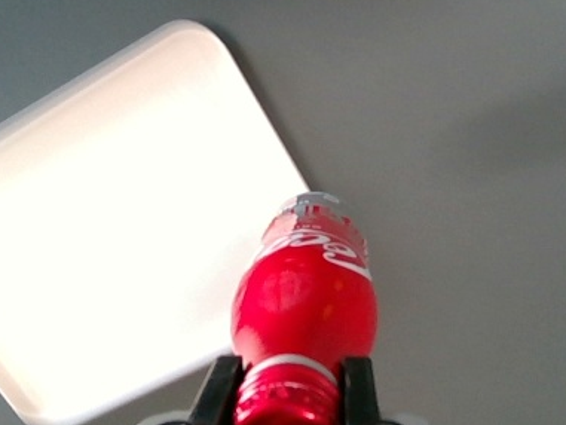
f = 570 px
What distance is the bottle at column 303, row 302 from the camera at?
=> about 16.0 centimeters
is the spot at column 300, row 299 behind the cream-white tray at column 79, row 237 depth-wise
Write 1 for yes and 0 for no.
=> 0
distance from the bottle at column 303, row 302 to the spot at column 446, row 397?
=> about 41.6 centimeters
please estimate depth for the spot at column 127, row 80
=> about 47.0 centimeters
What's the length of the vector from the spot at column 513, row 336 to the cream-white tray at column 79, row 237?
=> about 39.3 centimeters
